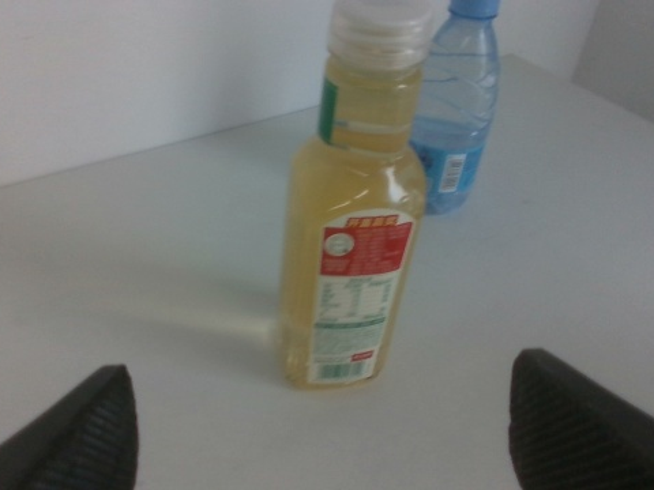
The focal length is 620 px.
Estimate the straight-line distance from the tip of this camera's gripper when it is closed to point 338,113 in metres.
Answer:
0.153

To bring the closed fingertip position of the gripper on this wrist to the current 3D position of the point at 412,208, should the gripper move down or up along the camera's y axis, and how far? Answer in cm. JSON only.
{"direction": "up", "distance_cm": 4.5}

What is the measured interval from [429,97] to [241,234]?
16.7cm

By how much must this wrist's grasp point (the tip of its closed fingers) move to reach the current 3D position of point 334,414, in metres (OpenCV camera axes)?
(0.003, 0.063, 0.216)

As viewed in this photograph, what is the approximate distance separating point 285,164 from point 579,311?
0.258 metres

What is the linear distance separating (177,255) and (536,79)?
487mm

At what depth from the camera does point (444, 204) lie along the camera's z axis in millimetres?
484

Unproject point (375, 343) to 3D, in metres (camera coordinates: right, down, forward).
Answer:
(0.026, 0.053, 0.328)

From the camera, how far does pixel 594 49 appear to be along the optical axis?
867 mm

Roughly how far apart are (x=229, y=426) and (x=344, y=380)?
0.068 m

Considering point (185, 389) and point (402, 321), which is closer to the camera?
point (185, 389)

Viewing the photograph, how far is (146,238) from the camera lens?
0.433m

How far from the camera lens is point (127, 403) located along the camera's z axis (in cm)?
11.2

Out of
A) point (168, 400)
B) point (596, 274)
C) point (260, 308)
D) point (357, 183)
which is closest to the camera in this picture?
point (357, 183)

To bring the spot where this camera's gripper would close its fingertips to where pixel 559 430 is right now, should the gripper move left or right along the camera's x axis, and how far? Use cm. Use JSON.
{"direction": "right", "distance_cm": 3.6}

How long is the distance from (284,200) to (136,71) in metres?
0.155

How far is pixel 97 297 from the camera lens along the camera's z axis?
0.385 m

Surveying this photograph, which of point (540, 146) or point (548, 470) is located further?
point (540, 146)

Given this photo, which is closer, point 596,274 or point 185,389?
point 185,389

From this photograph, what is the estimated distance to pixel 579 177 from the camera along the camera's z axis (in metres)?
0.552

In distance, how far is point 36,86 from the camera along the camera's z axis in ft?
1.467

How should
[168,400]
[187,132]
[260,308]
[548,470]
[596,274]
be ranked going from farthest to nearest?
[187,132], [596,274], [260,308], [168,400], [548,470]

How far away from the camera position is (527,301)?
0.419 m

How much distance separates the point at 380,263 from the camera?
0.284 meters

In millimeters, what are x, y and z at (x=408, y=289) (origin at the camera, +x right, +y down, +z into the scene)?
(55, 30, 419)

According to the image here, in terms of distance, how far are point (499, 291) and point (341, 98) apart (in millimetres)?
231

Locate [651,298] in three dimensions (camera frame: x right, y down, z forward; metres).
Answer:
(0.224, 0.037, 0.433)
